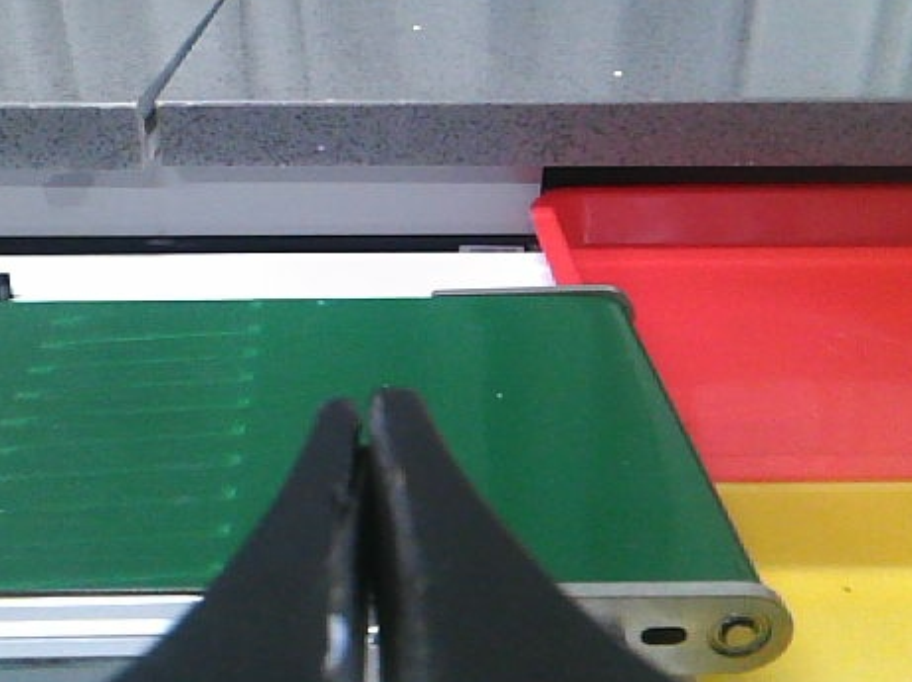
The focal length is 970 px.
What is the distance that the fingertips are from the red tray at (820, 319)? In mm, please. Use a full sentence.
The gap between the jaw tips and the red tray at (820, 319) is about 432 mm.
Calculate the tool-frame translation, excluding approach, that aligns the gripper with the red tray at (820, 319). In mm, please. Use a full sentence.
The alignment correction needed for the red tray at (820, 319) in the gripper's frame is 228 mm to the right and 152 mm down.
